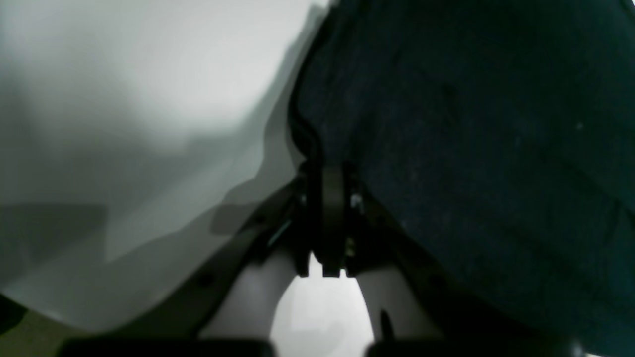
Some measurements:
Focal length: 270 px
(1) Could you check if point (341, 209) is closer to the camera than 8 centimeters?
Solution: no
